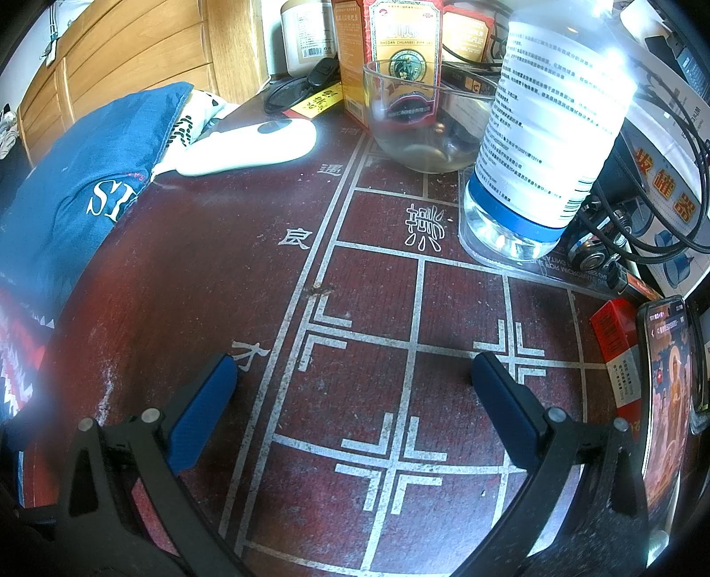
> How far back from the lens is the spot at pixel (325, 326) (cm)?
About 9.2 centimetres.
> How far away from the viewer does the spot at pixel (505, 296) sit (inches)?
About 3.9 inches.
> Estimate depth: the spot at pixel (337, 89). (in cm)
About 18.7 centimetres.
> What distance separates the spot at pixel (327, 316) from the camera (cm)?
About 9.4 centimetres.
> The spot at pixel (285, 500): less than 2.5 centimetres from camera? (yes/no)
No.
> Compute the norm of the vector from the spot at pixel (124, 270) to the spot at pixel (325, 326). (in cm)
About 11.7 centimetres.
